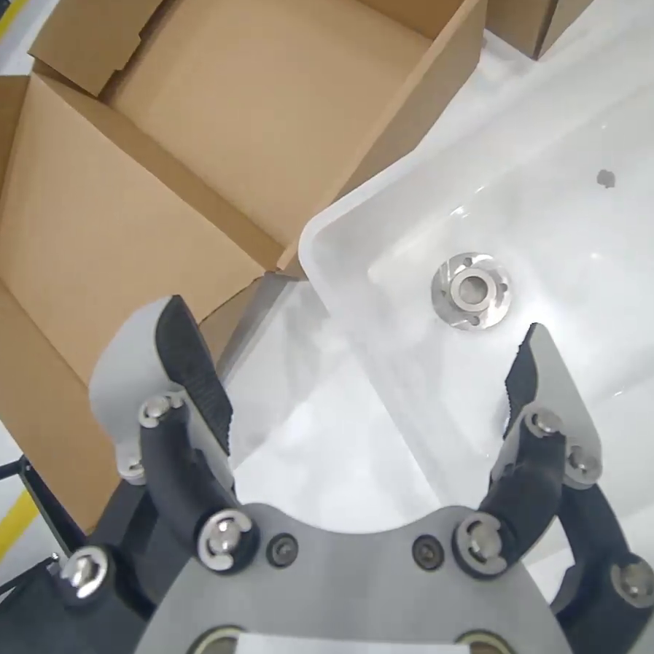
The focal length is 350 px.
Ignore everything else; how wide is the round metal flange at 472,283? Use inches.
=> 2.1 inches.
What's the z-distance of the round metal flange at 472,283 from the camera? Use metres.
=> 0.247 metres.
